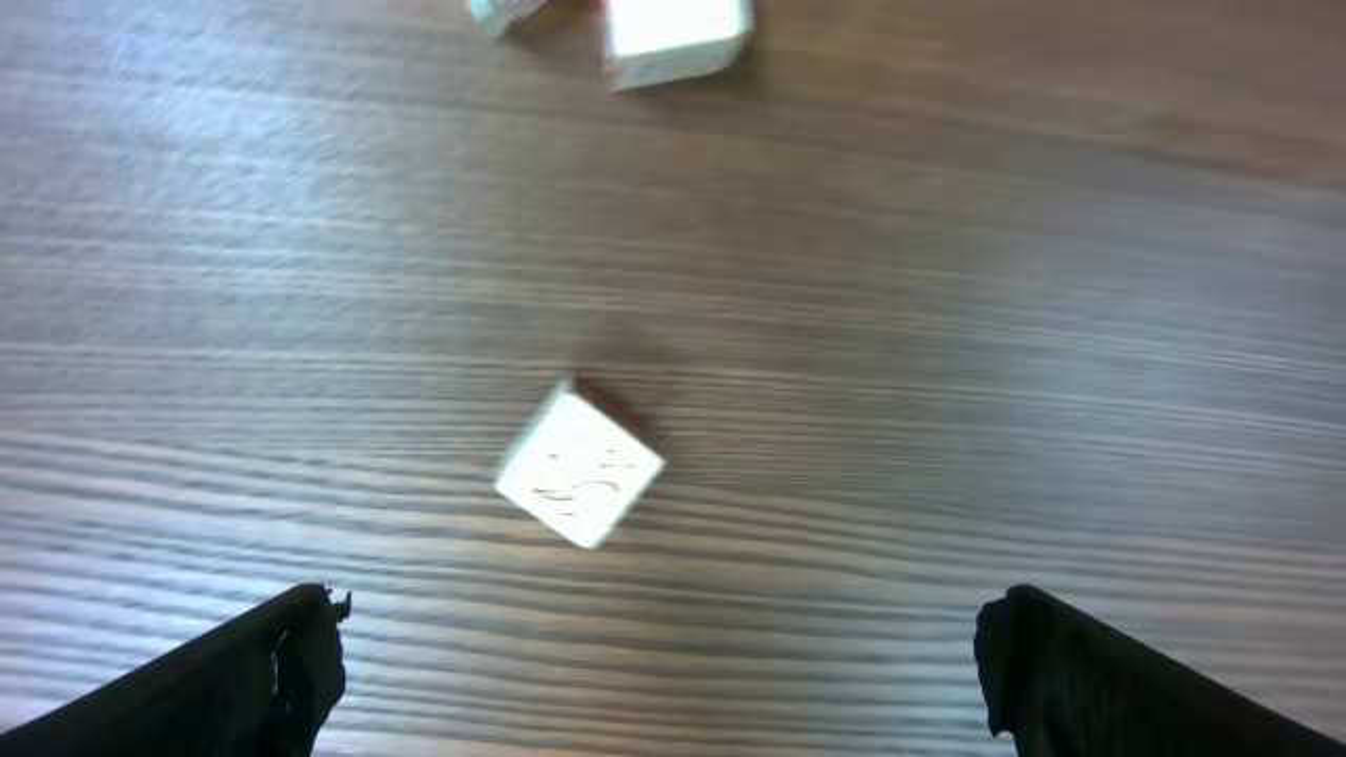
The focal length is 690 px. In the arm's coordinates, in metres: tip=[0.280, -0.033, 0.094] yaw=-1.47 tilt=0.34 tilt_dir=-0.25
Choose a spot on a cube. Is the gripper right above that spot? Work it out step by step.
Cube: at (581, 465)
Spot straight below the gripper: (634, 471)
Offset right in the picture ≈ -0.014 m
Offset up in the picture ≈ 0.002 m
Picture right, in the arm's axes = (cos(yaw), sin(yaw)) = (cos(-1.47), sin(-1.47)) = (0.101, -0.995)
Picture up, in the arm's axes = (-sin(yaw), cos(yaw)) = (0.995, 0.101)
Move = offset right * picture right + offset up * picture up = -0.014 * (0.101, -0.995) + 0.002 * (0.995, 0.101) = (0.001, 0.014) m
Goal = tip + move = (0.280, -0.033) + (0.001, 0.014) = (0.281, -0.019) m
Length of the move = sqrt(0.001^2 + 0.014^2) = 0.014 m
Lined up (within 0.02 m)? 0.014 < 0.02, so yes
